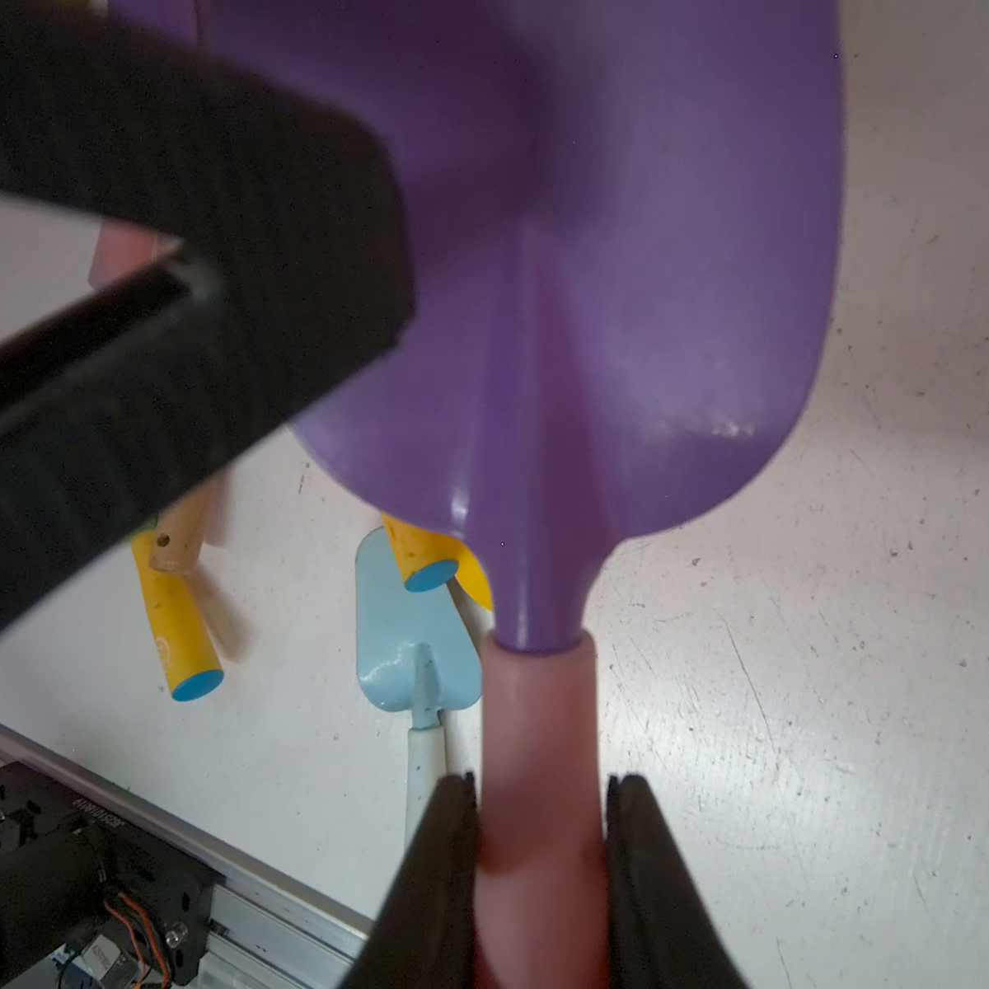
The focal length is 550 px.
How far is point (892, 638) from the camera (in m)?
0.220
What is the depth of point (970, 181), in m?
0.207
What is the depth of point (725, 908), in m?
0.244
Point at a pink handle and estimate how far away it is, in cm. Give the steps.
Position in the image: (543, 856)
Edge pixels: (480, 811), (600, 811)
Size in the image = 600 - 480 = 120 px
True size ≈ 1.8 cm
Depth = focal length * true size / size in the image = 550 * 1.8 / 120 = 8.2 cm
